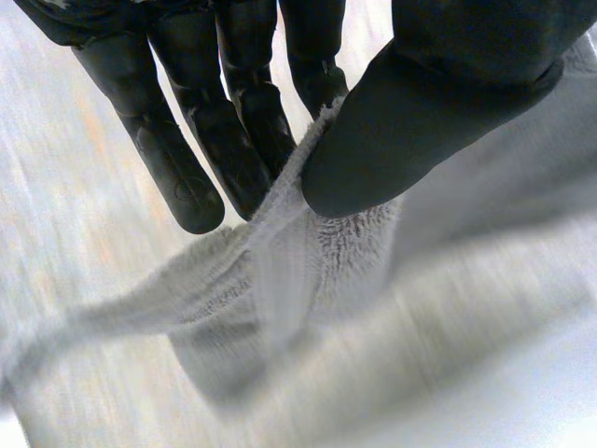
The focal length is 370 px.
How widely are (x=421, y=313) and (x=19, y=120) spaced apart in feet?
2.285

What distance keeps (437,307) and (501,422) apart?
17.9 cm

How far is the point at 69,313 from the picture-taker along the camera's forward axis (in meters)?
0.522

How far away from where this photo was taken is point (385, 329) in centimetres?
58.8

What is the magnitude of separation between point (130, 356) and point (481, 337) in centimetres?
55.8

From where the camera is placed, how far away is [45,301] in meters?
0.522

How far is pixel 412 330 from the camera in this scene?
59.4cm

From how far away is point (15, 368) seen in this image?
507 millimetres

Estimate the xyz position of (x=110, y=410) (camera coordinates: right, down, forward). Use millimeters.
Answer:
(-268, 260, 515)

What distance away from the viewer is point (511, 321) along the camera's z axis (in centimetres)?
62.2

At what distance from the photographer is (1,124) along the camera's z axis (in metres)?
0.547

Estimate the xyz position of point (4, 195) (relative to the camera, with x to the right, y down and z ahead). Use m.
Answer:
(-0.435, -0.047, 0.534)

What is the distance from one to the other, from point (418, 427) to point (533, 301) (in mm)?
295

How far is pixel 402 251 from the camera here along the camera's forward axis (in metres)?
0.609

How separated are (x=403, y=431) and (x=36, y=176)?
68.3 cm

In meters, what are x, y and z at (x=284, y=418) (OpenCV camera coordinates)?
(-0.023, 0.288, 0.548)

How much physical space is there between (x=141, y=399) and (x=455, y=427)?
1.502 feet

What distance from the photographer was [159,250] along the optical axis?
549 mm
